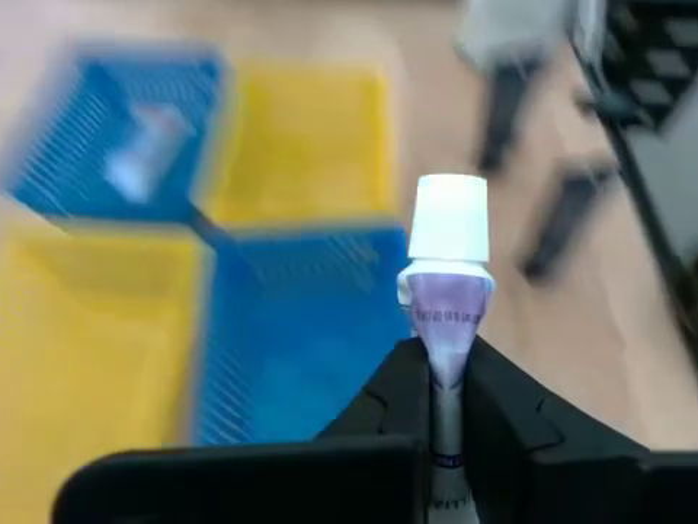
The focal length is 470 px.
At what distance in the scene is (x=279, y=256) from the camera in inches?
11.10

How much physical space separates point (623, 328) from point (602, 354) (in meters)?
0.03

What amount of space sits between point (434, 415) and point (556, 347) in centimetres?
24.9

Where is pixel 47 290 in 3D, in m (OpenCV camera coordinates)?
(-0.177, 0.017, 0.296)

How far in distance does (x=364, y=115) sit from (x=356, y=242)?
0.15m

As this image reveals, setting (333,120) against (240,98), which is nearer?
(240,98)

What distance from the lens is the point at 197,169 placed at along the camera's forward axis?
370mm

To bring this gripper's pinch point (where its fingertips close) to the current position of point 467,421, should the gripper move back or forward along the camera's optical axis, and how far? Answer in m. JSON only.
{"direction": "back", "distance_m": 0.024}

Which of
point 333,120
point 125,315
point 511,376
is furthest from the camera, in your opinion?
point 333,120

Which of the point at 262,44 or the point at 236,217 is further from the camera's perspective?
the point at 262,44

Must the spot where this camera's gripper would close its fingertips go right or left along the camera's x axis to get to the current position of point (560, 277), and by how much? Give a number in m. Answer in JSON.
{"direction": "right", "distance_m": 0.134}

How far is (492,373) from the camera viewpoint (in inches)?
3.16

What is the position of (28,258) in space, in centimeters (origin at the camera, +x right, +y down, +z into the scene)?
(-17.9, -0.2, 28.3)

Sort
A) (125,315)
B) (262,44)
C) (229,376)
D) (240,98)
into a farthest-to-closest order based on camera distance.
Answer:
1. (262,44)
2. (240,98)
3. (125,315)
4. (229,376)

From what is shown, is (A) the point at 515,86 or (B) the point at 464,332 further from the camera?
(A) the point at 515,86

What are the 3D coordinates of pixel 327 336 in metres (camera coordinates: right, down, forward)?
(-0.013, 0.048, 0.307)

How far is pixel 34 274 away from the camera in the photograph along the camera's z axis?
288mm

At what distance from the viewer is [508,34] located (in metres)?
0.42

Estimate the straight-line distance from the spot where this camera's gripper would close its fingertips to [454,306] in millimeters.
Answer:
20

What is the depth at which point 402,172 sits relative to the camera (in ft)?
1.31

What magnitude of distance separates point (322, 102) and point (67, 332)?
0.24m

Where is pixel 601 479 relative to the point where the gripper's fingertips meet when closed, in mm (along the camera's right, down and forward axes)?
(1, -1, -69)

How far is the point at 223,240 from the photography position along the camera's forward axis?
10.79 inches

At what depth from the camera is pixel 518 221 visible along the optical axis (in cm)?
36.4

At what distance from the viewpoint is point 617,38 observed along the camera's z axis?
0.56 meters

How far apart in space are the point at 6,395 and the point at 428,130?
1.181 ft

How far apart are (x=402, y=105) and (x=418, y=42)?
0.384 ft
